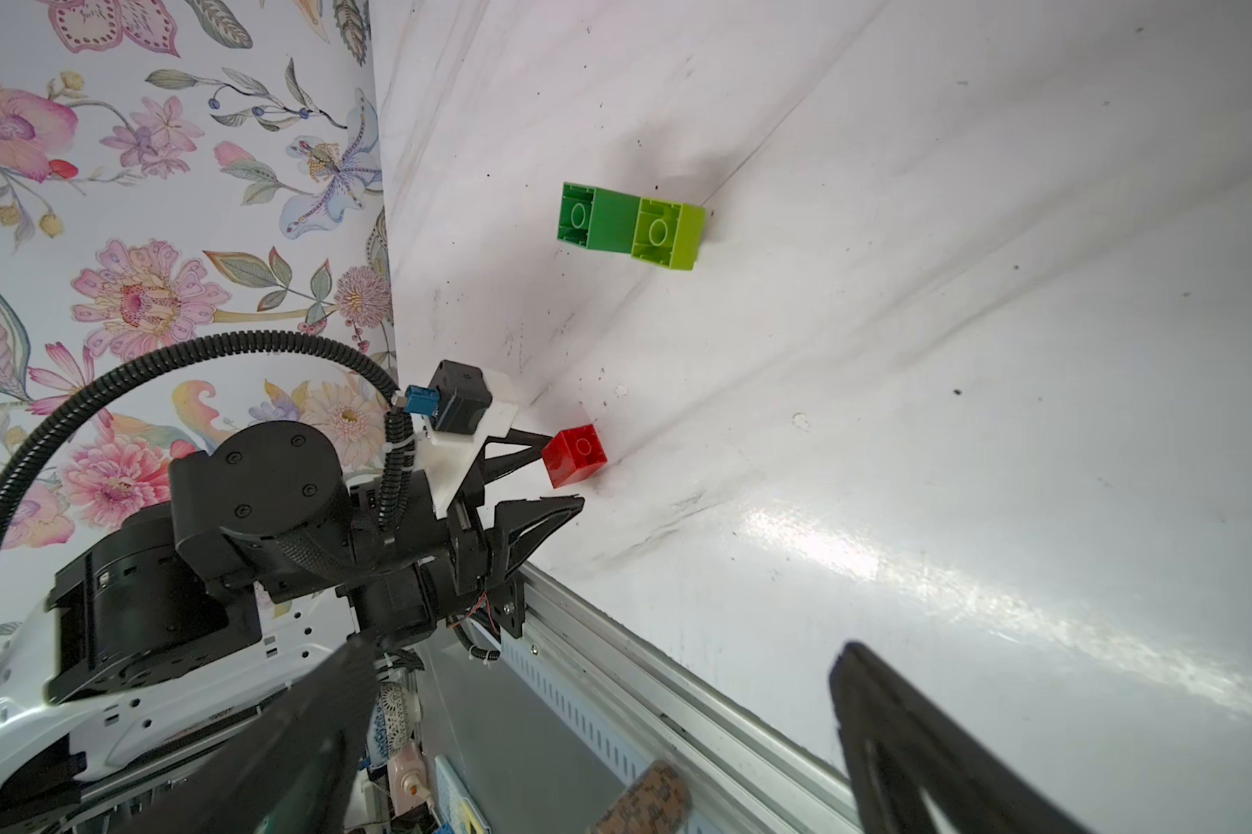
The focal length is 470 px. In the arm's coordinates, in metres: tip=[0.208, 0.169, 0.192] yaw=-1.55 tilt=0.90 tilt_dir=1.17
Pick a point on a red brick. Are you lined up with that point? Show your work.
Red brick: at (574, 454)
Where the gripper would land if lowered straight down: (911, 488)
Error right in the picture ≈ -0.223 m
Error up in the picture ≈ -0.023 m (measured in the arm's xy plane; from this camera angle, the point appears above the landing spot)
Picture right, in the arm's axes = (cos(yaw), sin(yaw)) = (cos(-1.55), sin(-1.55)) = (0.021, -1.000)
Picture up, in the arm's axes = (-sin(yaw), cos(yaw)) = (1.000, 0.021)
Move = error right × picture right + error up × picture up = -0.223 × (0.021, -1.000) + (-0.023) × (1.000, 0.021) = (-0.028, 0.223) m
New position = tip + move = (0.208, 0.169) + (-0.028, 0.223) = (0.180, 0.392) m
Distance to move = √((-0.028)² + 0.223²) = 0.225 m
Lined up (within 0.02 m)? 0.225 ≥ 0.02, so no
